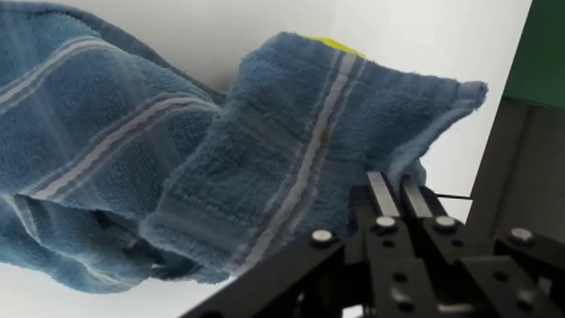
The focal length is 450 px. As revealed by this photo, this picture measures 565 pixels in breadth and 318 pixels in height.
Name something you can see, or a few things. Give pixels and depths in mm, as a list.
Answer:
- cloth (275, 135): 176 mm

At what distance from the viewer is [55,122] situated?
0.195 meters

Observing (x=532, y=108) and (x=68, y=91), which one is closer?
(x=68, y=91)

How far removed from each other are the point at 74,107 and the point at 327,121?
4.27 inches

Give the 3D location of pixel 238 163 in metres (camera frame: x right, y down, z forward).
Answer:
(-0.017, 0.002, 0.175)

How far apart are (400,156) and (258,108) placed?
5.7 centimetres

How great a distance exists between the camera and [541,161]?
4.782 ft

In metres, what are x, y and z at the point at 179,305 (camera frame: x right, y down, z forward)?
(-0.092, 0.131, 0.408)

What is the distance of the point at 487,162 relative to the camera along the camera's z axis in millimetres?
1435

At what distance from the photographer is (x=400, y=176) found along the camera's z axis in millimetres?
164

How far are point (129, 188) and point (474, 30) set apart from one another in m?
0.515

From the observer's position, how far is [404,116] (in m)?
0.166

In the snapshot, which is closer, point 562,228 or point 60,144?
point 60,144

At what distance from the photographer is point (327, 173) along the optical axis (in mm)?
173

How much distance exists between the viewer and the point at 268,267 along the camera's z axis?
107 mm

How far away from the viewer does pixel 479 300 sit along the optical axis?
0.093m

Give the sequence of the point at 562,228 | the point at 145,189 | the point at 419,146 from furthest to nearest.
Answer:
1. the point at 562,228
2. the point at 145,189
3. the point at 419,146

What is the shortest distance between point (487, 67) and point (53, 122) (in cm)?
56.8
